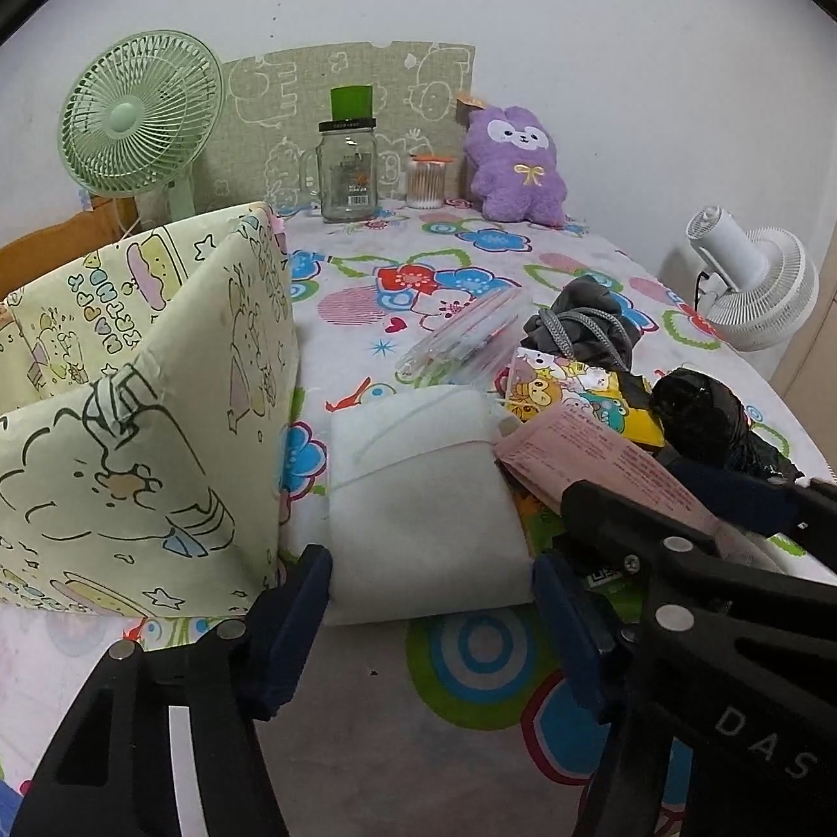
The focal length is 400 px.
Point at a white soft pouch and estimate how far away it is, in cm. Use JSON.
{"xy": [427, 536], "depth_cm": 12.1}
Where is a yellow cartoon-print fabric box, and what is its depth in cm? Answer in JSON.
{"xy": [98, 443], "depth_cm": 5.3}
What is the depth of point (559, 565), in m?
0.10
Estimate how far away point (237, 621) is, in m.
0.08
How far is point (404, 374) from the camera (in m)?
0.21
